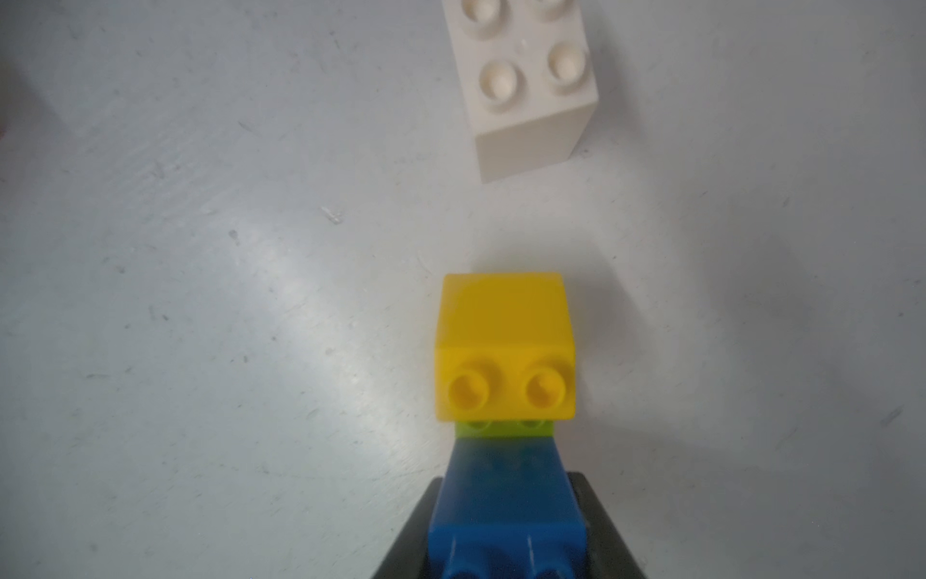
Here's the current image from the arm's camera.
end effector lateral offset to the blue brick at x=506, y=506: right by 0.3 cm
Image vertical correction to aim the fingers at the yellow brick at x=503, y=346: up
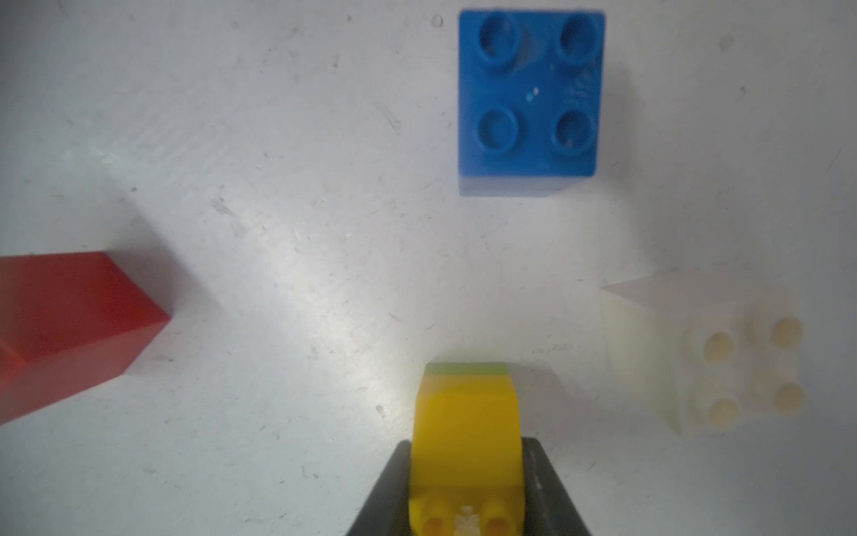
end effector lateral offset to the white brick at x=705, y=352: right by 6.1 cm
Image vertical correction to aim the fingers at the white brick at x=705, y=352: up
